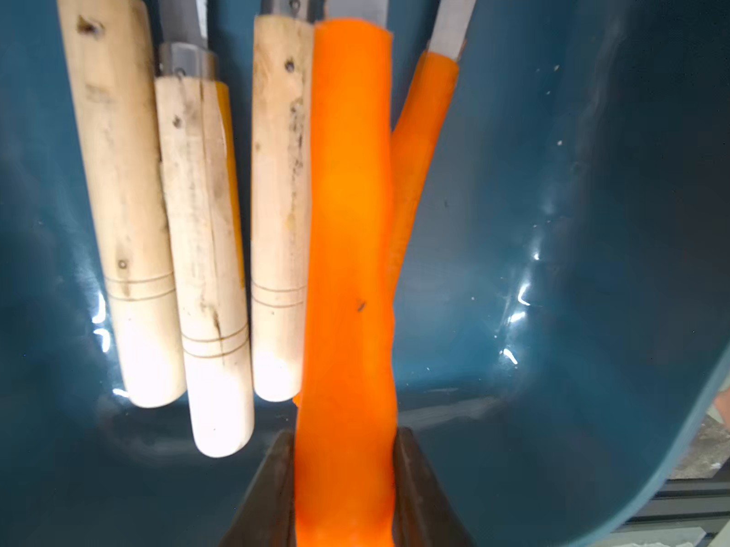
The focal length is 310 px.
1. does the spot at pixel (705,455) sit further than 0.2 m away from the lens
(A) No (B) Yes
B
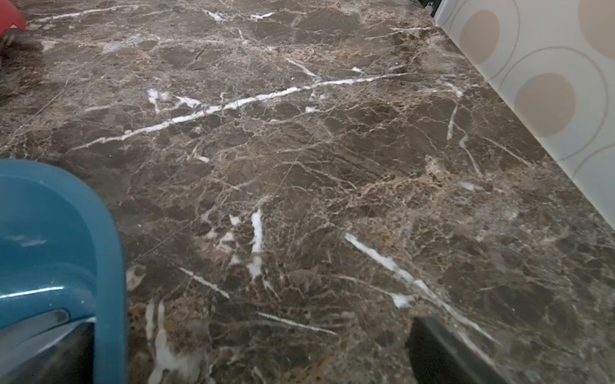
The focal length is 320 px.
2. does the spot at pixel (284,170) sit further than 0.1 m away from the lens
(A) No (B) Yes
B
